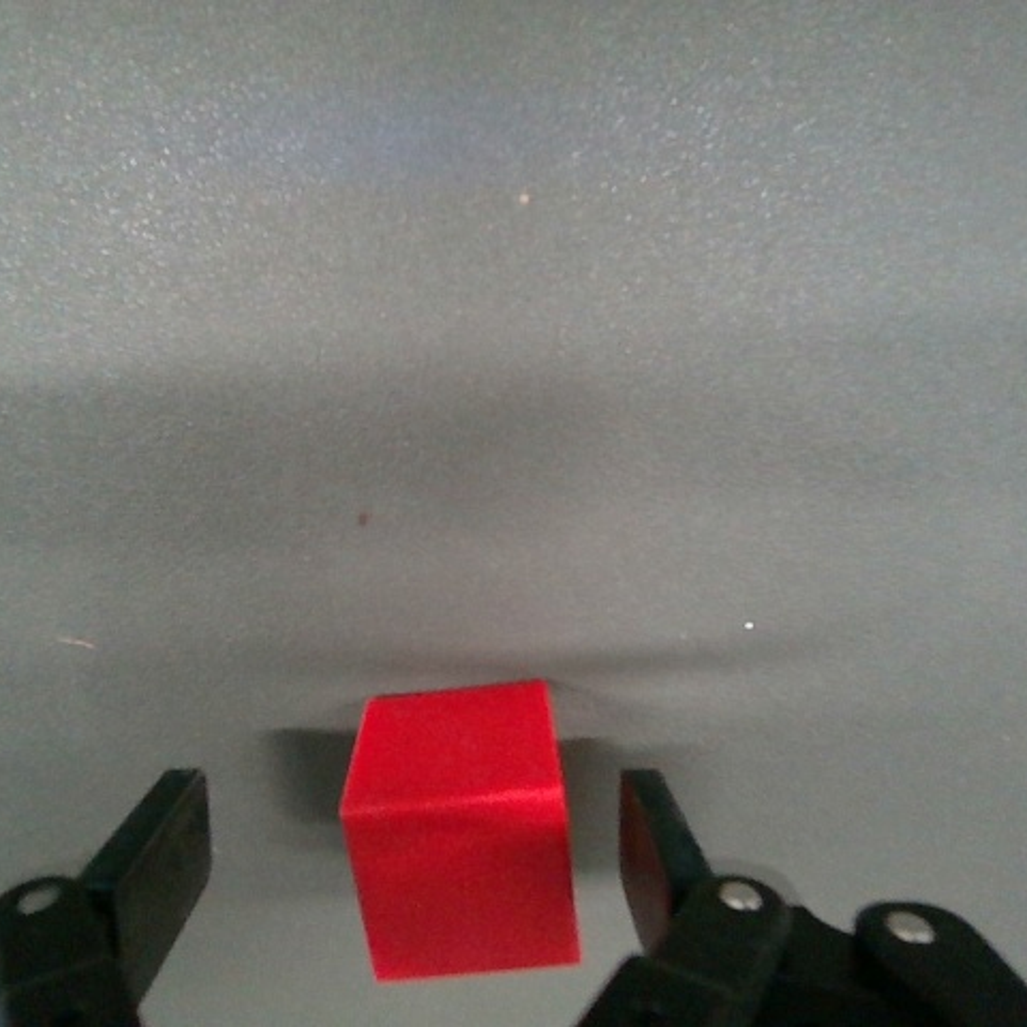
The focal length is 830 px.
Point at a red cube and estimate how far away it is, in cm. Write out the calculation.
Pixel: (463, 824)
Endpoints: (441, 691), (472, 974)
Apparent size = sqrt((472 - 441)^2 + (974 - 691)^2) = 285 px
True size ≈ 4.7 cm
Distance = focal length * true size / apparent size = 830 * 4.7 / 285 = 13.7 cm
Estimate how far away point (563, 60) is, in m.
0.132
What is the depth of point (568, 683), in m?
0.160
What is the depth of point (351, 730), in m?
0.162
